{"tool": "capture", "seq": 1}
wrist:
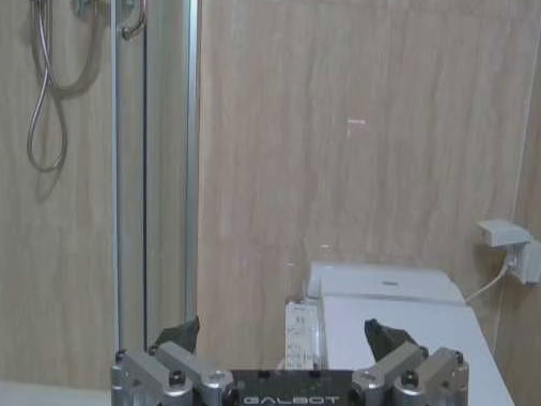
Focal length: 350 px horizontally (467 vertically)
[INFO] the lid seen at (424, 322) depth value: 825 mm
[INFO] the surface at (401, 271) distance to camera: 1001 mm
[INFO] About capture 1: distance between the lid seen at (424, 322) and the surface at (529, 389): 540 mm
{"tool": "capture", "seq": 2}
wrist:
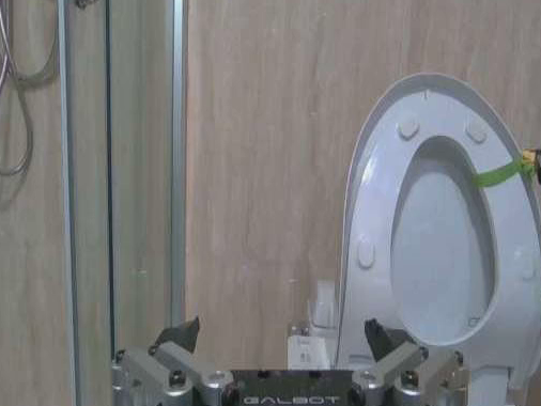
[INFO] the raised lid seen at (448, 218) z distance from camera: 717 mm
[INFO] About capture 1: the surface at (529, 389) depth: 1056 mm
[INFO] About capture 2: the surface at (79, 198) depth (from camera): 615 mm
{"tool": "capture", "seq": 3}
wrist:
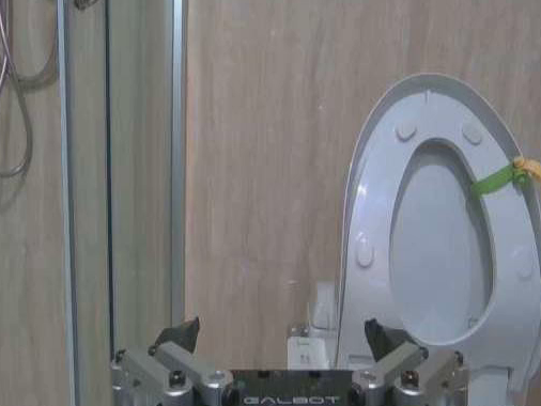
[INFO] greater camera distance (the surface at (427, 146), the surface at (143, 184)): the surface at (143, 184)
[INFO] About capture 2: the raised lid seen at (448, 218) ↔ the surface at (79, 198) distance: 717 mm
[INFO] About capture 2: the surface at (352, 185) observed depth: 684 mm
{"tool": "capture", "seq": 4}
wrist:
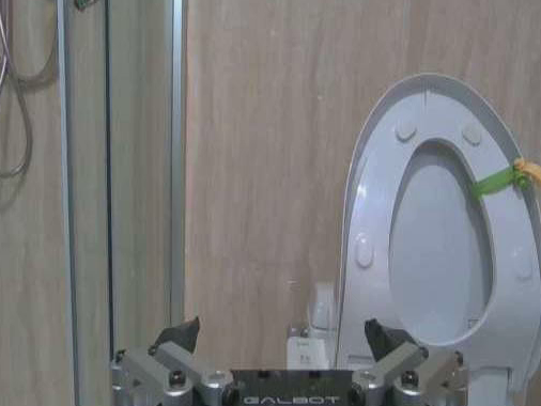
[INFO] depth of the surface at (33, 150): 1006 mm
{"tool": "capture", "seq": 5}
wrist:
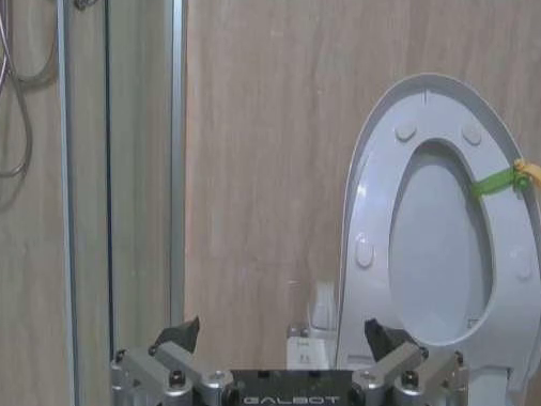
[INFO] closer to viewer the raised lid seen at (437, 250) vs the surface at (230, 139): the raised lid seen at (437, 250)
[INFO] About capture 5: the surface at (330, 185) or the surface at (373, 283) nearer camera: the surface at (373, 283)
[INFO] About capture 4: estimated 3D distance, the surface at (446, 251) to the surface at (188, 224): 676 mm
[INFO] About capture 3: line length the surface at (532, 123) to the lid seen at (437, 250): 514 mm
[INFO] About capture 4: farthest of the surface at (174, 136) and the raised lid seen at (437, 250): the surface at (174, 136)
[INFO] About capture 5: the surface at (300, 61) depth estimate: 967 mm
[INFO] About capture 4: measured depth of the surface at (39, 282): 1020 mm
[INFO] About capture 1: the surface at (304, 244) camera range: 1181 mm
